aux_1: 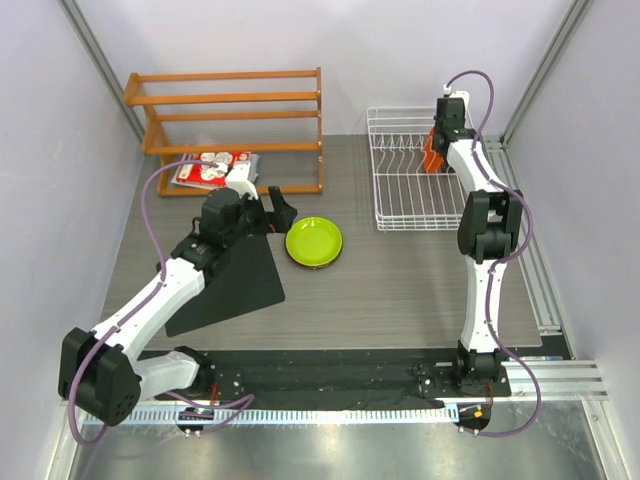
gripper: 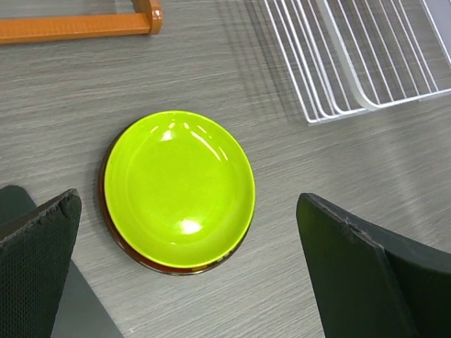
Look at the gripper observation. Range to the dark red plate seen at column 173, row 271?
About 31.9 centimeters
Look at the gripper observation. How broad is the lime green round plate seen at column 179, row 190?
About 15.4 centimeters
